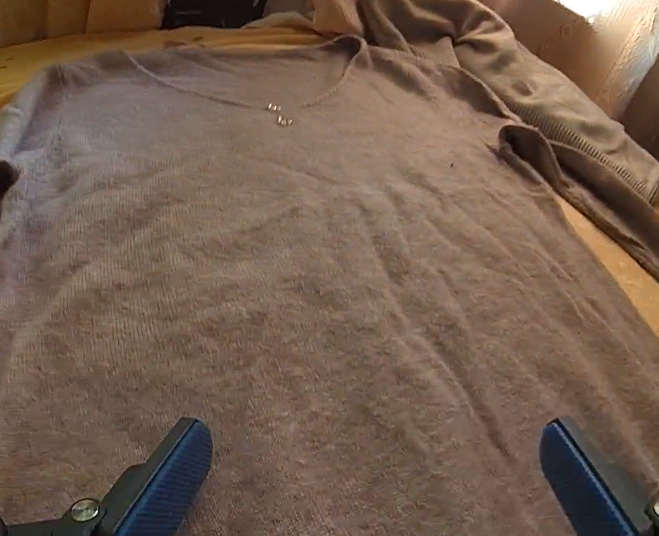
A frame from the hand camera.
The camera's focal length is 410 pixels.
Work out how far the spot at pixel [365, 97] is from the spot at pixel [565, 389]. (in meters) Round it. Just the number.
0.28

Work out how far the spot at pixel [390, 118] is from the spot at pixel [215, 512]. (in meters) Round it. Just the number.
0.30

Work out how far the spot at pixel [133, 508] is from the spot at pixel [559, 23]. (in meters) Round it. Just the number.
0.75

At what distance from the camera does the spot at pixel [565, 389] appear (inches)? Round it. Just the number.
6

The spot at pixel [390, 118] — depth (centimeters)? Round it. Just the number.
32

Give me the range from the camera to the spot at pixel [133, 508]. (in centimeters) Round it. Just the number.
7

